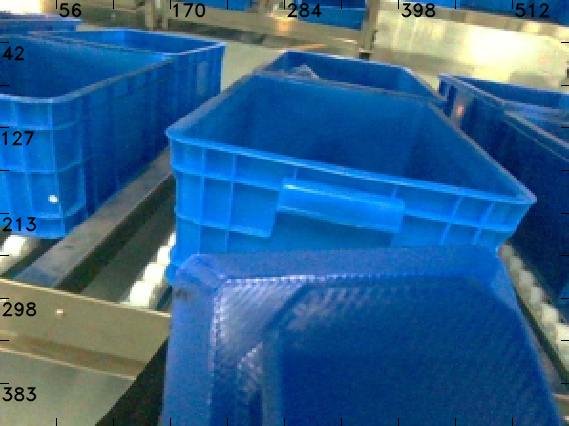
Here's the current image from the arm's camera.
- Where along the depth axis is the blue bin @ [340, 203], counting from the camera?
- approx. 0.344 m
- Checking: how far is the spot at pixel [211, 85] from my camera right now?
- approx. 1.077 m
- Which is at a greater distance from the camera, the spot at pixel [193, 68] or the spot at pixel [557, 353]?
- the spot at pixel [193, 68]
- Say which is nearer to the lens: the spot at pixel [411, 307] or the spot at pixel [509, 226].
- the spot at pixel [411, 307]
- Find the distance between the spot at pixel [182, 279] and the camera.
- approx. 0.091 m
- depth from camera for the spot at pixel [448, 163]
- approx. 0.542 m
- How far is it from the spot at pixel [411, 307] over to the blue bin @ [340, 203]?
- approx. 0.266 m
